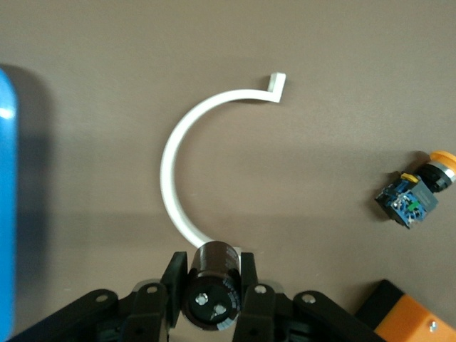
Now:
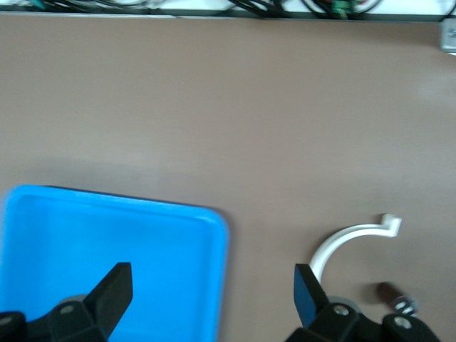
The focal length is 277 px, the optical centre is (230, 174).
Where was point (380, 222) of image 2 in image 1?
[263, 87]
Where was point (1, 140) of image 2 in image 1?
out of view
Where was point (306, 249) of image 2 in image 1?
[161, 129]
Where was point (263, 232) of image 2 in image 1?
[96, 106]
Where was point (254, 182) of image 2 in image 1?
[73, 24]
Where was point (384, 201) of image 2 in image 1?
[270, 57]
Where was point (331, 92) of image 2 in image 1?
out of view
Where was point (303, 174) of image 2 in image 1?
[151, 12]
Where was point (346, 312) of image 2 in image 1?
on the gripper
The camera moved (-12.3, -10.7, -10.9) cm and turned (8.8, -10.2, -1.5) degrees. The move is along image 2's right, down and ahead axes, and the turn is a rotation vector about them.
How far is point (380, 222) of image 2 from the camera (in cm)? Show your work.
Match in image 1: (263, 87)
Lens distortion: small
Corrected for the turn = (263, 87) rotated by (-8.8, 10.2, 1.5) degrees = (314, 131)
Disparity in y = 131 - 222 = -91 px
Pixels from centre = 131 - 174 = -43 px
Depth = (focal length · move down - pixels from centre · move ahead) / disparity = (277 · (-10.7) - (-43) · (-10.9)) / (-91) = (-2963.9 - 468.7) / (-91) = -3432.6 / (-91) = 37.7 cm
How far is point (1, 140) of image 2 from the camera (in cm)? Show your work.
Match in image 1: out of view, so can't triangulate
Estimated depth ≈ 42.5 cm
